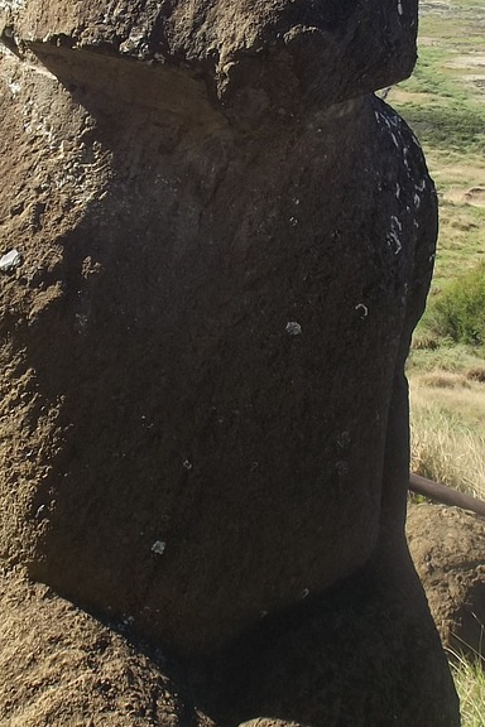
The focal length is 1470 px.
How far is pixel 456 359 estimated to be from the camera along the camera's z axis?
62.9 feet

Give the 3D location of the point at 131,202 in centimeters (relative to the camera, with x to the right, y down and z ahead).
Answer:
(-21, -31, 279)

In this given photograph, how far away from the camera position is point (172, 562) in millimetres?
2851

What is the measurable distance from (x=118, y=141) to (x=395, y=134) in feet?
2.32

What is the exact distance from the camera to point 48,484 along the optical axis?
9.15 ft

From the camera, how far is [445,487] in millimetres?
5136

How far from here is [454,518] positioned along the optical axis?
204 inches

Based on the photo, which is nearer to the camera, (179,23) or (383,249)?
(179,23)

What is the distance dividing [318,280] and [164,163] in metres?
0.39

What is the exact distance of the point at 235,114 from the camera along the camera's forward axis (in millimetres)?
2556

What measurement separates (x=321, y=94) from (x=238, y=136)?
0.78 feet

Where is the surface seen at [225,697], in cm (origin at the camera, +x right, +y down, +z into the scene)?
(-3, 64, 289)

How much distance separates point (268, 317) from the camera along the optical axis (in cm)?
287

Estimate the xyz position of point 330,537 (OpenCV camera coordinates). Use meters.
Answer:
(0.18, 0.35, 3.02)

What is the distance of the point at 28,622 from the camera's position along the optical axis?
9.04ft

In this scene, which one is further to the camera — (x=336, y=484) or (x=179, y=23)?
(x=336, y=484)

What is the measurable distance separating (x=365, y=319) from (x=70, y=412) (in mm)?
637

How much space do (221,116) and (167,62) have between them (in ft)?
0.60

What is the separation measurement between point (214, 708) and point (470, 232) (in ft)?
79.7

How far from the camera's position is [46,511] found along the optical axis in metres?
2.79
